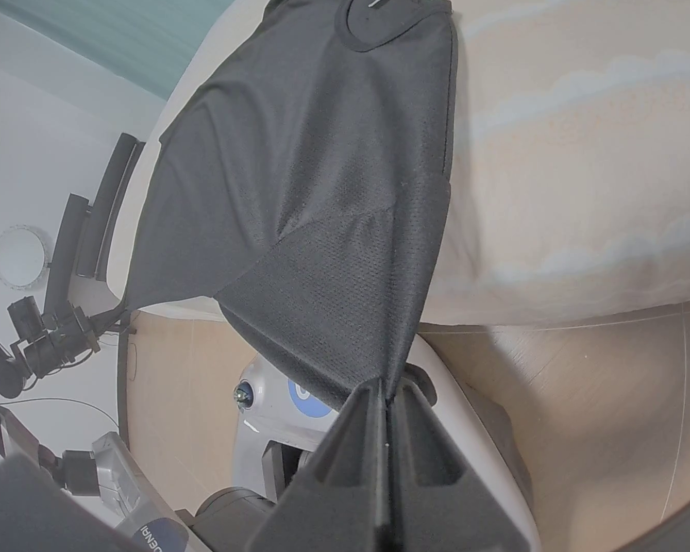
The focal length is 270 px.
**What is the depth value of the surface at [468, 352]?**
45.9 cm

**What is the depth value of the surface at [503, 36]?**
9.7 cm

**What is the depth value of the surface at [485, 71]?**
10.2 cm

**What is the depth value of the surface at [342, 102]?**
15.7 cm

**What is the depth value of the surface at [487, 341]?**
44.2 cm

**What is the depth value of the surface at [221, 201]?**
23.1 cm

